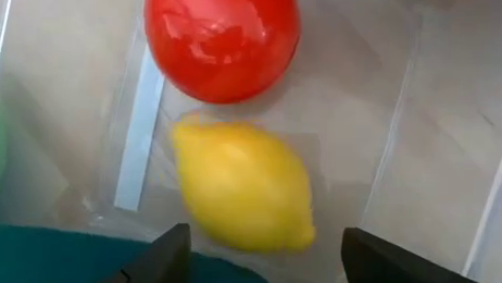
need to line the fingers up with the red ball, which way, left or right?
left
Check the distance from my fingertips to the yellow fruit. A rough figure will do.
about 0.02 m
